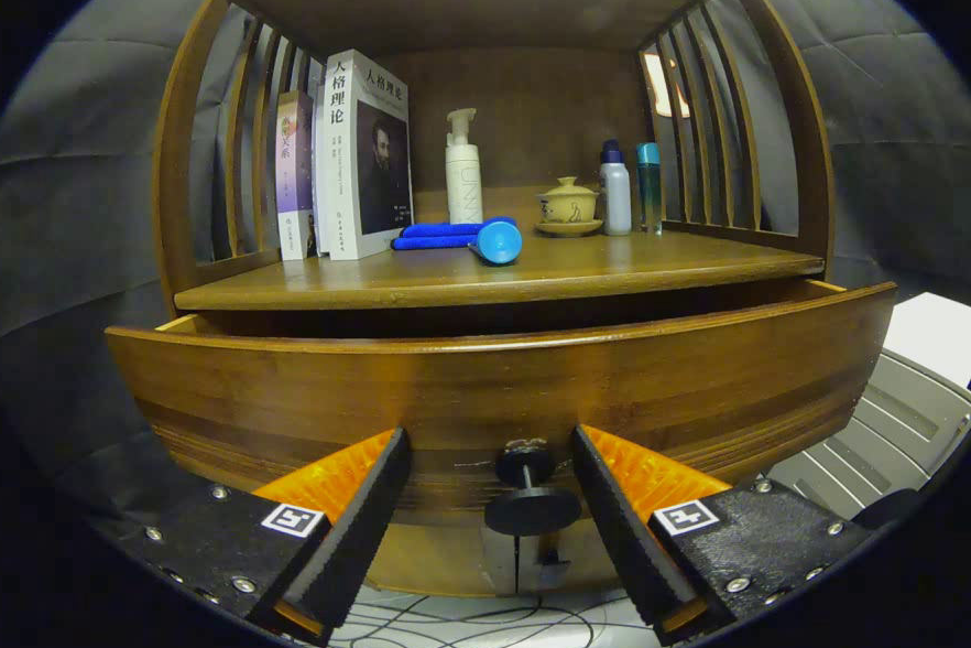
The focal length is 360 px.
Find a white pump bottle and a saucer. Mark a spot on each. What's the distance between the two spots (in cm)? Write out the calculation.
White pump bottle: at (460, 154), depth ≈ 42.4 cm
Saucer: at (563, 229), depth ≈ 42.8 cm
Offset across the image ≈ 16.6 cm
Depth offset = 42.8 − 42.4 = 0.4 cm
Straight-line distance = √(offset across the image² + depth offset²) = √(16.6² + 0.4²) = 16.6 cm
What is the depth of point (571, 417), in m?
0.141
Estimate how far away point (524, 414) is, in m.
0.140
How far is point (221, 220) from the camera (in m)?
0.713
